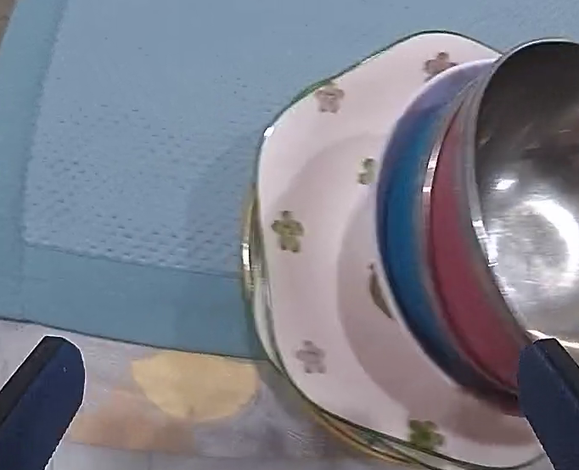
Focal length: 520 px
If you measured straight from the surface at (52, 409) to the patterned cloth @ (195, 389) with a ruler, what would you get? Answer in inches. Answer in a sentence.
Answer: Taking depth into account, the surface at (52, 409) and the patterned cloth @ (195, 389) are 5 inches apart.
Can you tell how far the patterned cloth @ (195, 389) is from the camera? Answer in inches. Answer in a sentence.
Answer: In this image, the depth of the patterned cloth @ (195, 389) is roughly 9 inches.
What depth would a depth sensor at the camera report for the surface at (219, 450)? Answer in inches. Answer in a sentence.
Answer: The distance between the lens and the surface at (219, 450) is 9 inches.
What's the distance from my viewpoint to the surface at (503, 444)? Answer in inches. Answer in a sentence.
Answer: In this image, the depth of the surface at (503, 444) is roughly 7 inches.
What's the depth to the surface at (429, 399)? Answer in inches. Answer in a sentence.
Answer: The surface at (429, 399) lies at roughly 7 inches from the camera.
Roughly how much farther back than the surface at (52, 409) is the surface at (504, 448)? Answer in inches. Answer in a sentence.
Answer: Along the viewing axis, the surface at (504, 448) lies beyond the surface at (52, 409) by 3 inches.
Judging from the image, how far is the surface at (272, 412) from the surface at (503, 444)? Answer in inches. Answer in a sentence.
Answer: The real-world distance between the surface at (272, 412) and the surface at (503, 444) is approximately 4 inches.
